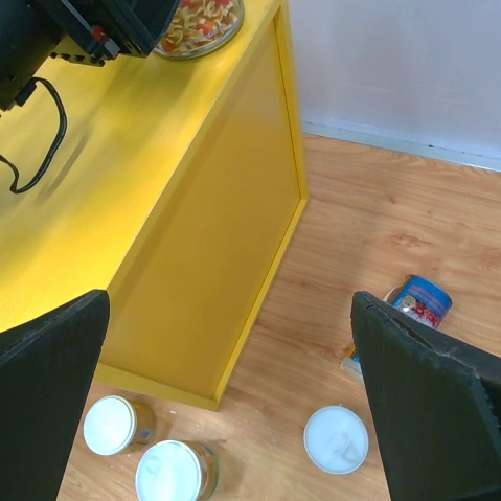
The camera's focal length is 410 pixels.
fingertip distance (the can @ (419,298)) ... 40.4 cm
